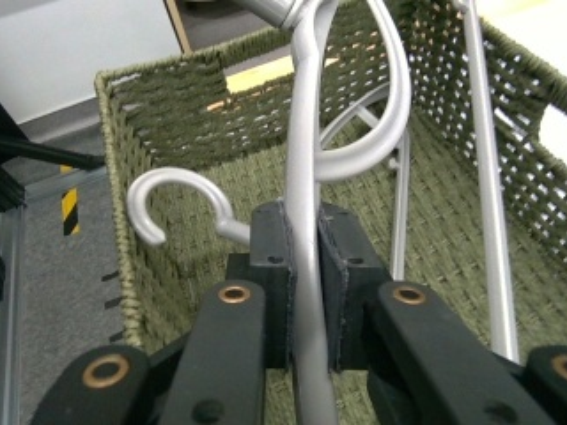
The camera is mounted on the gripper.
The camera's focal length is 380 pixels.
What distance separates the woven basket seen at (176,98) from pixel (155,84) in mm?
21 millimetres

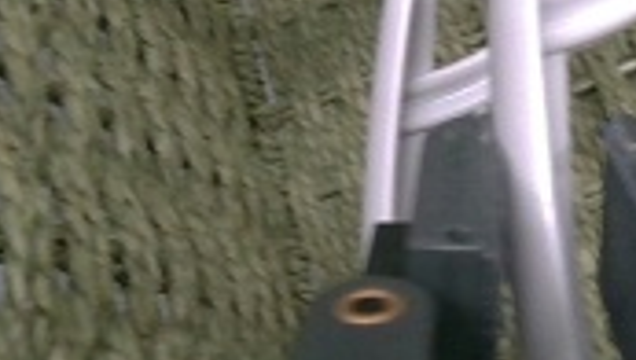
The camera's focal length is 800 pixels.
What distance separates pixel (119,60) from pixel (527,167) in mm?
79 millimetres

